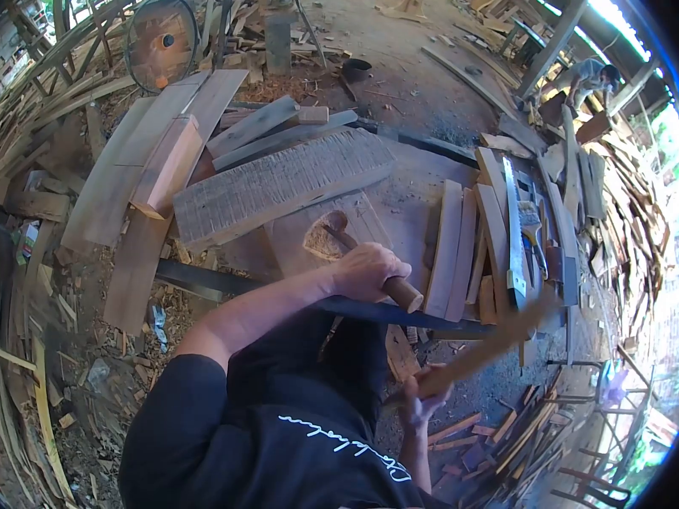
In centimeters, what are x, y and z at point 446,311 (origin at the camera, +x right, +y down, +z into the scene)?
(22.5, 11.6, 50.3)

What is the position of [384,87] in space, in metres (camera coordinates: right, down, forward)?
(0.352, -1.215, 1.615)

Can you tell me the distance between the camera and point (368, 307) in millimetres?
497

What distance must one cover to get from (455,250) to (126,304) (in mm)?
721

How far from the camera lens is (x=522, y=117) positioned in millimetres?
1849

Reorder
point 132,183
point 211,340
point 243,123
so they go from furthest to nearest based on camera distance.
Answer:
point 243,123
point 132,183
point 211,340

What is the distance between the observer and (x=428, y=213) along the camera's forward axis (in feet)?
1.870

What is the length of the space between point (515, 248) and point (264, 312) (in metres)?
0.549

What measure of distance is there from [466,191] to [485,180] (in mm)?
104

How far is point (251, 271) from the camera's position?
1.638 feet

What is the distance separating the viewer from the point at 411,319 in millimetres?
516

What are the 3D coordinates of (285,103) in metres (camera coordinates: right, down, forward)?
(-0.129, -0.380, 0.566)

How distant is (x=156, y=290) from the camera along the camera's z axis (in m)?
1.042

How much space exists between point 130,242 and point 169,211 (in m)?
0.127

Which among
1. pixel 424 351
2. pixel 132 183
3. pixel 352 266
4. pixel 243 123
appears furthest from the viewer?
pixel 424 351

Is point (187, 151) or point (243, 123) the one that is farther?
point (243, 123)

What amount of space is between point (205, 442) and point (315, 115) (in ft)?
2.142

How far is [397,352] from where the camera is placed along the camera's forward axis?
1.076m

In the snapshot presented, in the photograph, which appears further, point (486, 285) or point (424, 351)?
point (424, 351)

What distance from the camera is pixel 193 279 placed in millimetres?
493

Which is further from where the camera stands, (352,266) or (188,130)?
(188,130)

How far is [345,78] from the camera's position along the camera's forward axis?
5.087 ft

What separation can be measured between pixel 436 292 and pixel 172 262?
55.8cm
